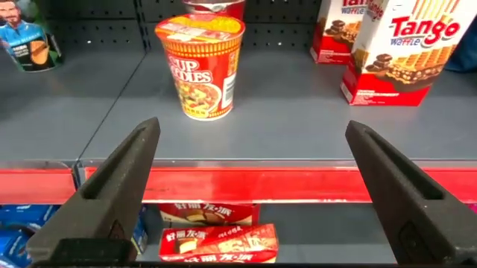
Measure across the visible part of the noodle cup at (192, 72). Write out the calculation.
Real size ≈ 12.3 cm
Endpoints: (186, 114), (202, 14)
Size in the image = √((202 - 186)² + (114 - 14)²) = 101 px
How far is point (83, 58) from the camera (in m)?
0.455
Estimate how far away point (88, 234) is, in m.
0.064
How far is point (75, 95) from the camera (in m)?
0.361
